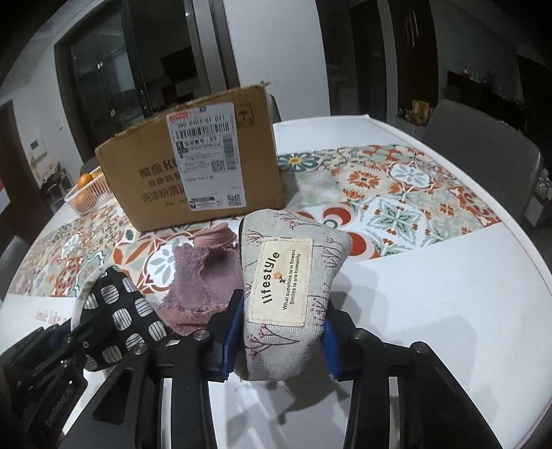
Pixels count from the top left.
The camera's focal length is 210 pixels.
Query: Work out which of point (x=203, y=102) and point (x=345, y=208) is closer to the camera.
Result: point (x=203, y=102)
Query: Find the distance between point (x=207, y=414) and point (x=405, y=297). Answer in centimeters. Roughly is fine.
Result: 17 centimeters
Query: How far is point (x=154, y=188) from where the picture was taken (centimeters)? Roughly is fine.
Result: 23 centimeters
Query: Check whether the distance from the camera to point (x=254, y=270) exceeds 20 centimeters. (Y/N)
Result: N
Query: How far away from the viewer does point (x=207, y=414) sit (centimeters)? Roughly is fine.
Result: 4 centimeters
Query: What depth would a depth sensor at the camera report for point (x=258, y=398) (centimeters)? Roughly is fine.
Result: 12 centimeters
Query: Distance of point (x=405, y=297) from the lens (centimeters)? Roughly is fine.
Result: 16 centimeters
